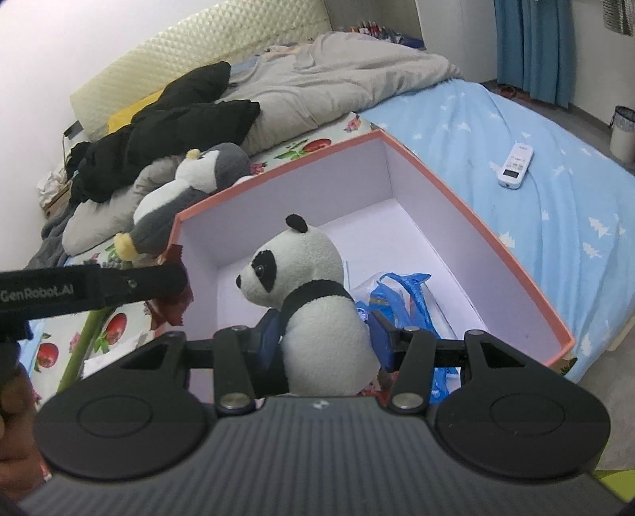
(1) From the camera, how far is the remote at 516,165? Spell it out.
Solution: Forty centimetres.
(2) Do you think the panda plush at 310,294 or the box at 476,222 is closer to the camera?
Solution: The panda plush.
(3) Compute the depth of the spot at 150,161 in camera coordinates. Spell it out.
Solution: Sixty-two centimetres.
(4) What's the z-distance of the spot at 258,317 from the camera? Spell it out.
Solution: Thirty-six centimetres.
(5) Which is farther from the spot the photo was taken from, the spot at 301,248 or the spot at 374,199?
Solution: The spot at 374,199.
